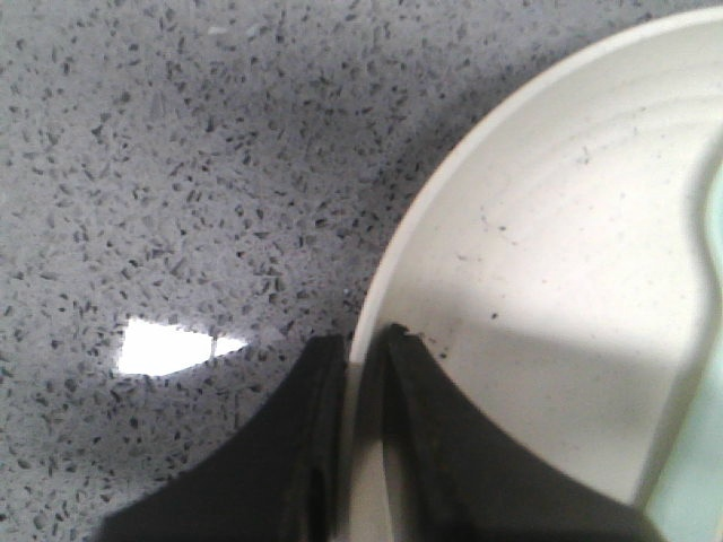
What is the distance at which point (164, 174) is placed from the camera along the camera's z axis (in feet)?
0.44

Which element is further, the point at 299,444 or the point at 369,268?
the point at 369,268

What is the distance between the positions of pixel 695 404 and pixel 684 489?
0.02m

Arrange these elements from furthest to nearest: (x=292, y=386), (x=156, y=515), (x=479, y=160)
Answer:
1. (x=479, y=160)
2. (x=292, y=386)
3. (x=156, y=515)

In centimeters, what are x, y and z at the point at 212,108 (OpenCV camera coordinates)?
(-3.6, -3.3, 13.6)

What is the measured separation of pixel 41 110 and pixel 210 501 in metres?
0.11

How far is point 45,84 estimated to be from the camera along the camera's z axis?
13.4cm

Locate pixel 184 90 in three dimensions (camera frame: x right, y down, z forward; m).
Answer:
(-0.043, -0.038, 0.135)

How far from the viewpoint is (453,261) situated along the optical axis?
0.13 meters

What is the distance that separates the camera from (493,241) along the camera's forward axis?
135 millimetres

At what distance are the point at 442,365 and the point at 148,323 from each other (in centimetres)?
7.2

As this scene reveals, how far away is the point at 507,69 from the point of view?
0.14m

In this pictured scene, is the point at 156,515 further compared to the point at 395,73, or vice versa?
the point at 395,73

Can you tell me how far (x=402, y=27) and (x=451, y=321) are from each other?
2.91 inches

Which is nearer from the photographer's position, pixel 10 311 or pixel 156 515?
pixel 156 515

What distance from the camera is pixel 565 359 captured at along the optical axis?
14.1 cm

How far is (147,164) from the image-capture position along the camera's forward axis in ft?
0.44

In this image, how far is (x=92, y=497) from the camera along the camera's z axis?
5.22 inches

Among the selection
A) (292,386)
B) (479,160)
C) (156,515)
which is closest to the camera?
(156,515)

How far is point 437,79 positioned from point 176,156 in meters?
0.07

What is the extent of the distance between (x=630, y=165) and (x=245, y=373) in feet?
0.35

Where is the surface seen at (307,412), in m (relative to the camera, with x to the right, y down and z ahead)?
(-0.008, 0.026, 0.086)

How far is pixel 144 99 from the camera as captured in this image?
0.14 m
